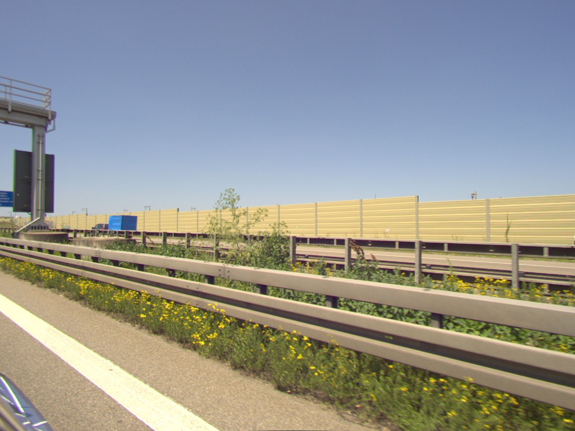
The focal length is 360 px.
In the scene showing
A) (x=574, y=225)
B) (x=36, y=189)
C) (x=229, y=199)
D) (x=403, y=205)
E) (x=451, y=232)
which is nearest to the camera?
(x=229, y=199)

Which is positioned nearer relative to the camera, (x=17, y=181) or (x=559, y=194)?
(x=17, y=181)

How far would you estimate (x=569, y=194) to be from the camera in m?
21.2

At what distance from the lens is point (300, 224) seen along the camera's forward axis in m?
35.7

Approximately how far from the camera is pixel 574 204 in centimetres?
2110

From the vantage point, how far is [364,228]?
3073 cm

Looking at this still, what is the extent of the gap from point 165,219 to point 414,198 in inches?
1493

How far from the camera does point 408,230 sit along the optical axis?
92.2 feet

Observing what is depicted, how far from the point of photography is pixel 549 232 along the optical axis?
21910 millimetres

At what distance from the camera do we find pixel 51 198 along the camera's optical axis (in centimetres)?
1734

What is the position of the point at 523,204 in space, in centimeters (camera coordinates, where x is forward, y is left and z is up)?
(2286, -1531, 66)

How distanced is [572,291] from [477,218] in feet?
75.5

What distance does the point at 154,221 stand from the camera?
183ft

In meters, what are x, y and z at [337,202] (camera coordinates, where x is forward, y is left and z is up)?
(32.68, -4.65, 1.14)

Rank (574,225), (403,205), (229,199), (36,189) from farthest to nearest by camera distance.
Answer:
(403,205) > (574,225) > (36,189) > (229,199)

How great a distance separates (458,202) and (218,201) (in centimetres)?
2234

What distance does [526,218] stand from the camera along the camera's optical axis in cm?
2276

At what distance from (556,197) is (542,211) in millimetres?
1089

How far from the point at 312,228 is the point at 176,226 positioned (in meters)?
24.6

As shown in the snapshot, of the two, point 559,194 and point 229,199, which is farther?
point 559,194

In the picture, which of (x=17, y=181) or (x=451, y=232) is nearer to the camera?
(x=17, y=181)

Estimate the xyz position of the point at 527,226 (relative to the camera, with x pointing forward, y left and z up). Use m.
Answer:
(22.72, -15.40, -0.68)

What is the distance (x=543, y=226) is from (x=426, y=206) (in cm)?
746
